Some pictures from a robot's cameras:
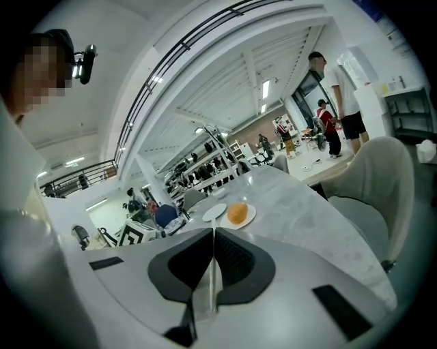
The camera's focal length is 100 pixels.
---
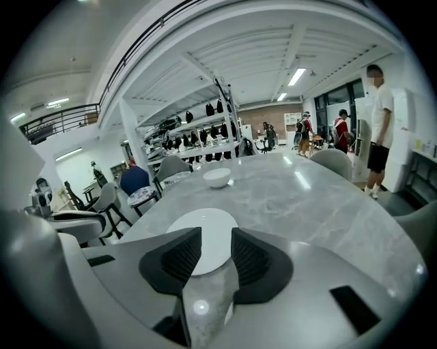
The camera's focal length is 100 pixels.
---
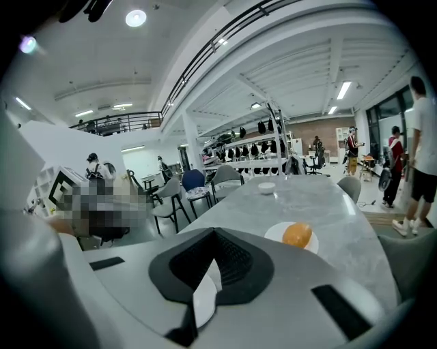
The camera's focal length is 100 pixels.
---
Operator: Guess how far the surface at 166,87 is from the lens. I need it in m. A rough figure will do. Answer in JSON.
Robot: {"result_m": 2.8}
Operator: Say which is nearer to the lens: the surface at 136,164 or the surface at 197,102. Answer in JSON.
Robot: {"result": "surface at 197,102"}
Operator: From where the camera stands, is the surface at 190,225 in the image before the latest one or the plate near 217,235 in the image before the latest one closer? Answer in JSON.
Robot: {"result": "plate near 217,235 in the image before the latest one"}
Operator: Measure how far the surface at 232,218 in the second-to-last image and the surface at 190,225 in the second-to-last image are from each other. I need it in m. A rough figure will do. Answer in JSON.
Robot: {"result_m": 0.1}
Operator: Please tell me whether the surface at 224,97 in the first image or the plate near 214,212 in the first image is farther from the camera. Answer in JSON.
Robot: {"result": "surface at 224,97 in the first image"}
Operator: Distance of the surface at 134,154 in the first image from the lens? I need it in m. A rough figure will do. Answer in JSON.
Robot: {"result_m": 2.5}
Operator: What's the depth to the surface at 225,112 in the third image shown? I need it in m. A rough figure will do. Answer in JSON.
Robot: {"result_m": 3.6}
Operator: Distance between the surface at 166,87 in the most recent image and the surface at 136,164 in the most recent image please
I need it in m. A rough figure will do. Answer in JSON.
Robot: {"result_m": 3.6}
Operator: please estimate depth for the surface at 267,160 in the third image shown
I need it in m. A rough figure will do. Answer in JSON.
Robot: {"result_m": 1.8}
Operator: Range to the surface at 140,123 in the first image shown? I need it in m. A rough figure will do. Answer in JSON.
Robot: {"result_m": 1.9}
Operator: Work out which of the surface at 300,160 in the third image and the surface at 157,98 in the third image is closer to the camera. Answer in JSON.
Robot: {"result": "surface at 300,160 in the third image"}
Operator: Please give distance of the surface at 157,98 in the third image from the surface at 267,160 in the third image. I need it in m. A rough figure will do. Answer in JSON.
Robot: {"result_m": 4.6}
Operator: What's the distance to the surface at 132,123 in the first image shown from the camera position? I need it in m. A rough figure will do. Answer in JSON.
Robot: {"result_m": 2.4}
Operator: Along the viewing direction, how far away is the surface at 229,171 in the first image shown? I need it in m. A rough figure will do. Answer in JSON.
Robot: {"result_m": 1.9}
